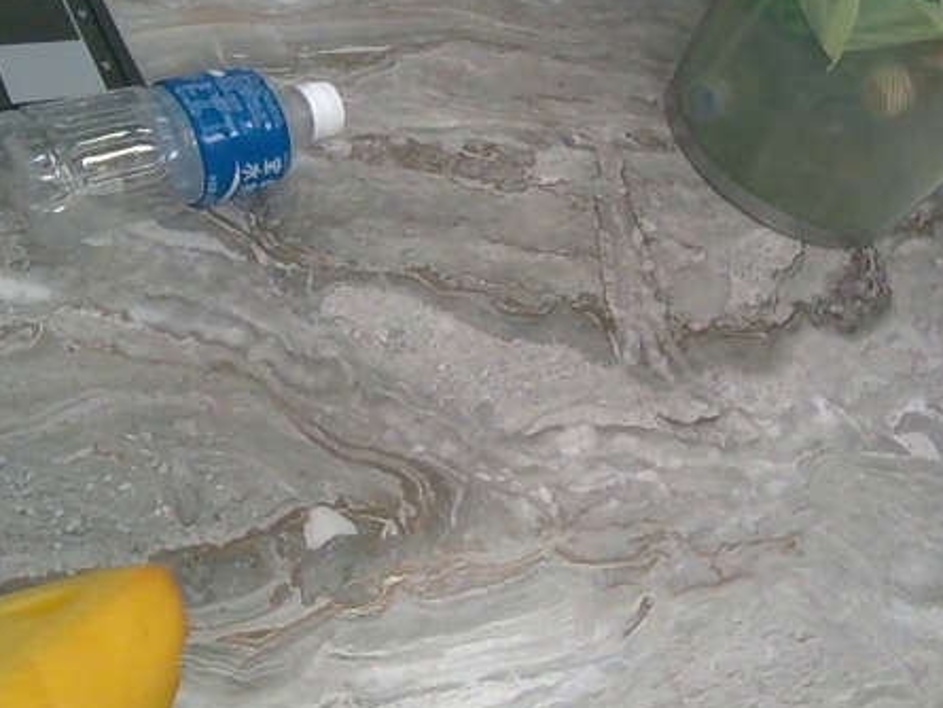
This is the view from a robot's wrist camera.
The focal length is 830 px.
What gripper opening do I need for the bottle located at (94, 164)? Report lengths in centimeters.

Around 5.7 cm across.

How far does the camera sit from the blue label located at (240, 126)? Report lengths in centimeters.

Somewhere near 40.0 cm.

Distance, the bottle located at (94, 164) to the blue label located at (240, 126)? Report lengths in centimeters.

Looks like 6.7 cm.

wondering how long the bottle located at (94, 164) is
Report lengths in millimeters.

I'd guess 163 mm.

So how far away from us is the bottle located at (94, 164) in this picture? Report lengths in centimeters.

Looks like 36.1 cm.

